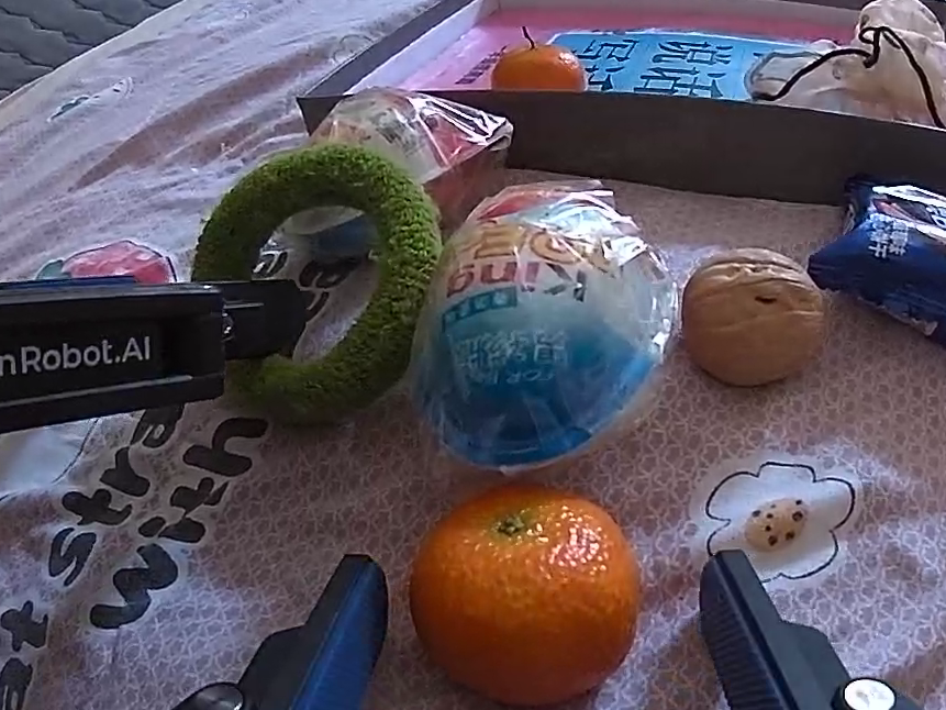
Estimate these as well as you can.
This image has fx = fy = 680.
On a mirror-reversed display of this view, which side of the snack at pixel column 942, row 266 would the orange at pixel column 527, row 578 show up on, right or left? right
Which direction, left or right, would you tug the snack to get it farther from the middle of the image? right
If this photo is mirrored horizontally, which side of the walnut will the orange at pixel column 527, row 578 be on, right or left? right
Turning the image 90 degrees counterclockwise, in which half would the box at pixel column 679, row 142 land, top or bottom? top
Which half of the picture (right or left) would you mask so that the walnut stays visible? left
